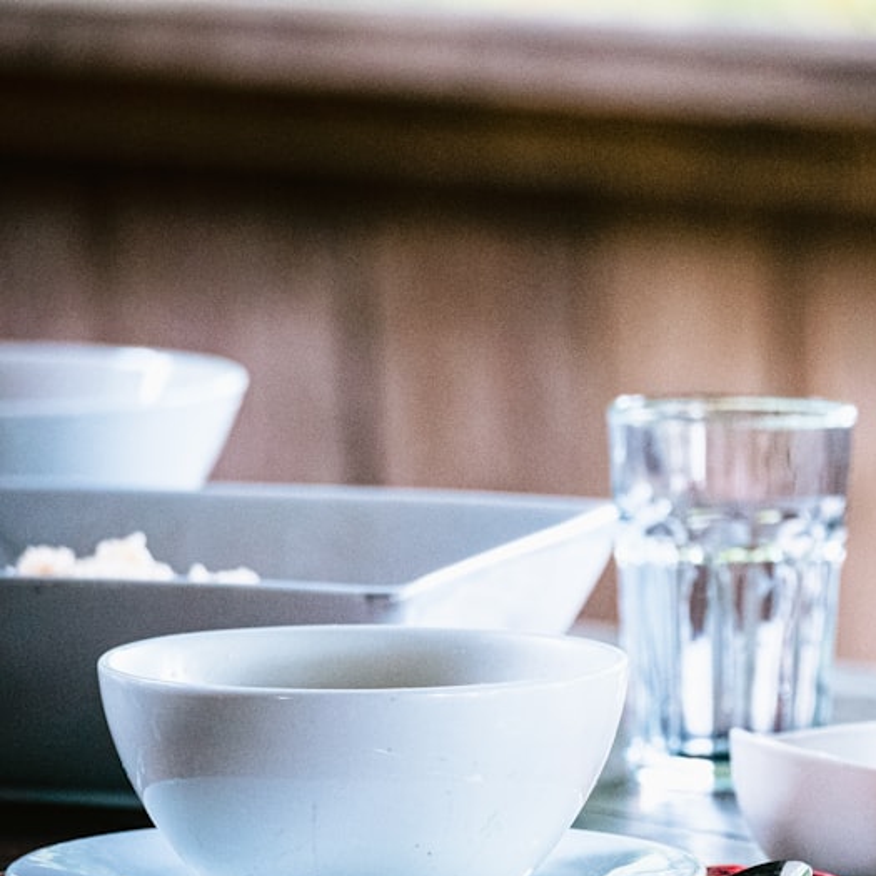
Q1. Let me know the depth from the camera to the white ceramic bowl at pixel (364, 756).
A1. approx. 1.096 m

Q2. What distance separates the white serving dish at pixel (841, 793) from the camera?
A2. approx. 1.265 m

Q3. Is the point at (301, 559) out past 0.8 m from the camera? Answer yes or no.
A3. yes

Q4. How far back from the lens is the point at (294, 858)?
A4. approx. 1.108 m

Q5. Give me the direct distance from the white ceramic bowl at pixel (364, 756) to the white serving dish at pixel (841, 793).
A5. approx. 0.218 m

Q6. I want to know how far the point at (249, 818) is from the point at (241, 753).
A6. approx. 0.020 m

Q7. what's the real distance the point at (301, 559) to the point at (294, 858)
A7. approx. 0.454 m

